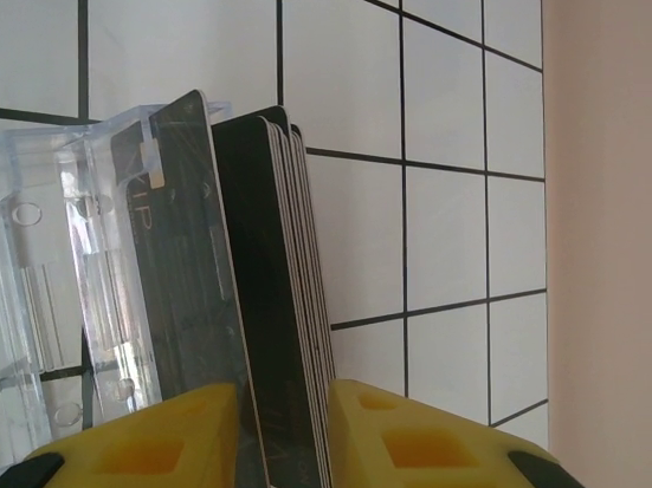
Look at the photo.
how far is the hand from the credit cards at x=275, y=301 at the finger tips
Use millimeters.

21 millimeters

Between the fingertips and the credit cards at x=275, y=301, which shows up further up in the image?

the credit cards at x=275, y=301

